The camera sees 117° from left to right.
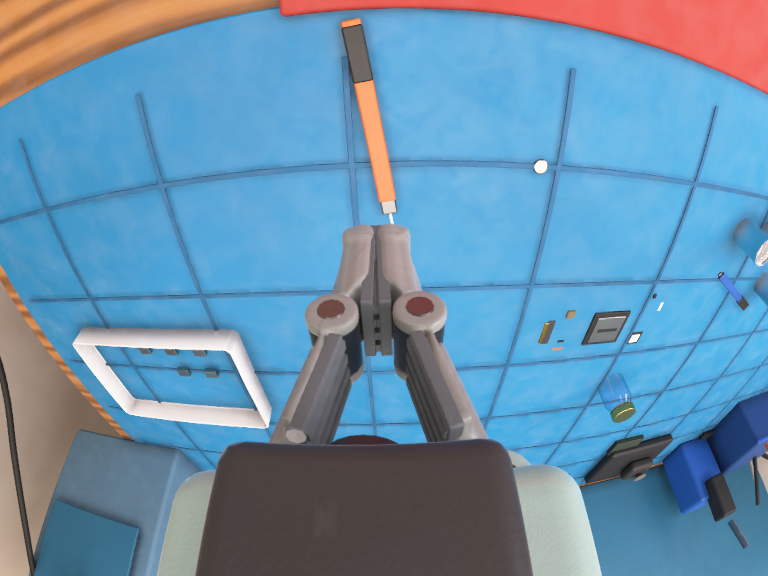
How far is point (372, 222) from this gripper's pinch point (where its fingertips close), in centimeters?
24.0

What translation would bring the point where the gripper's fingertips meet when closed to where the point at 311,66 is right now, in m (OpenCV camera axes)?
(-0.058, -0.178, 0.134)

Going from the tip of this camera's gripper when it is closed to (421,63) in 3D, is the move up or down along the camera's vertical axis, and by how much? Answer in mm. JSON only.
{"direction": "up", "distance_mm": 180}

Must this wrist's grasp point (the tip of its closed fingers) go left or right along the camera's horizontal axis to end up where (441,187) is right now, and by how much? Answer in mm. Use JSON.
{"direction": "right", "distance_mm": 57}

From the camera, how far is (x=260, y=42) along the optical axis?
0.253 metres

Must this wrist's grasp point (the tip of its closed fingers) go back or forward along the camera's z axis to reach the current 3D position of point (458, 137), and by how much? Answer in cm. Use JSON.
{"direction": "forward", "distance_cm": 17.7}

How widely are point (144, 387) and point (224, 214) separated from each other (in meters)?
0.423

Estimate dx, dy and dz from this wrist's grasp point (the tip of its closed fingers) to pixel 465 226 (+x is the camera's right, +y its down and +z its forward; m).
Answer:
(0.086, -0.057, 0.237)

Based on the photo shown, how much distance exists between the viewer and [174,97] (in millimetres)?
275

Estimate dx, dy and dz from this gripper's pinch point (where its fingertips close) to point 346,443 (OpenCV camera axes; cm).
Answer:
(-0.2, 2.3, -9.8)

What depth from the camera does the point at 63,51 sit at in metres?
0.226

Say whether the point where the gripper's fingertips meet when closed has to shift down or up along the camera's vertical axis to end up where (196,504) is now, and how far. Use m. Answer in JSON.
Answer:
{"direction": "down", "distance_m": 0.040}

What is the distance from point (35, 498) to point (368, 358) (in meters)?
1.708

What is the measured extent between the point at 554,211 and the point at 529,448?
22.18 inches

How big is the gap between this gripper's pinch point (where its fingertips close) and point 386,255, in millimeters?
16

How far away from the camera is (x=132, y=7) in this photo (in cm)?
21.7

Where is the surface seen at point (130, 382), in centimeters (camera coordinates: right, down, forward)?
(-45.9, 17.1, 55.6)

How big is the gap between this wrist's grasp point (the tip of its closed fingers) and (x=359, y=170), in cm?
22.3

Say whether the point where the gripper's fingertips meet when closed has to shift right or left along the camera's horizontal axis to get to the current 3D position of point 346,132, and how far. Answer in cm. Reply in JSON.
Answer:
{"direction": "left", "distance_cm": 3.0}

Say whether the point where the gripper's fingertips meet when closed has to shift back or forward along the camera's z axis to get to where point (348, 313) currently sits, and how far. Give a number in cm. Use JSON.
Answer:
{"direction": "back", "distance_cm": 3.6}
